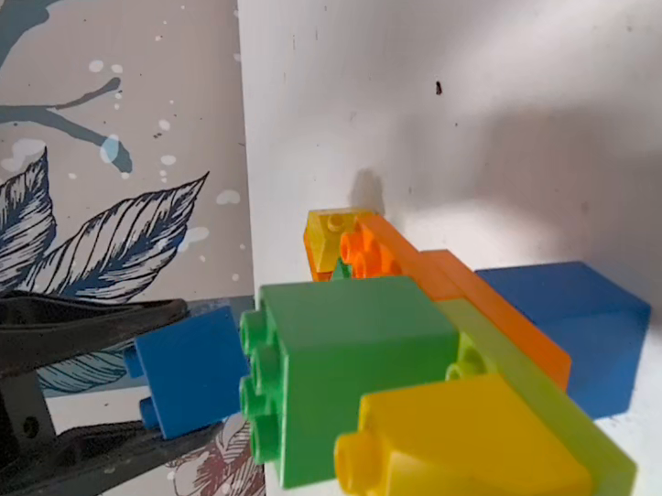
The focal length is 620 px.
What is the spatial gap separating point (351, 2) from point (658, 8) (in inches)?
9.26

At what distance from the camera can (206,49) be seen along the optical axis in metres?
0.780

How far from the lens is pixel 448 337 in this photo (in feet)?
0.420

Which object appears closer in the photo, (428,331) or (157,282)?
(428,331)

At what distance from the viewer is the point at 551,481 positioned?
0.291 feet

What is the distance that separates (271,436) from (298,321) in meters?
0.023

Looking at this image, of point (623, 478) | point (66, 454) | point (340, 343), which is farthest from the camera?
point (66, 454)

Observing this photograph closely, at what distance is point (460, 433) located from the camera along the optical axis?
0.325ft

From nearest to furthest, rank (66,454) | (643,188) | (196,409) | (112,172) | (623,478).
(623,478), (643,188), (196,409), (66,454), (112,172)

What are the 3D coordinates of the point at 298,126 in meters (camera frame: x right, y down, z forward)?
(-0.020, -0.087, 0.489)

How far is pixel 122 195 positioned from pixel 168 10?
0.211 metres

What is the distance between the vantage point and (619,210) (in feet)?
0.515

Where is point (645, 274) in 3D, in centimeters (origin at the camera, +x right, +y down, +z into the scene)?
(8.3, 0.6, 15.0)

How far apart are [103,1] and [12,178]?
0.209 metres

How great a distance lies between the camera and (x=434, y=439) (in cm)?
9.8

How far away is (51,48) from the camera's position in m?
0.739

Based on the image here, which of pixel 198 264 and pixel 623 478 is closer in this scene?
pixel 623 478

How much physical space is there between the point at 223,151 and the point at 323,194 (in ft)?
1.261

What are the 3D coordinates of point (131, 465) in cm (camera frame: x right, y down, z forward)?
(-5.5, 5.9, 19.2)

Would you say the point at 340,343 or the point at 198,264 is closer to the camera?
the point at 340,343

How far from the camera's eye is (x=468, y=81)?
9.08 inches

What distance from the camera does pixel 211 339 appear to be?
0.629ft

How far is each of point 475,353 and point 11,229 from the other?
697mm
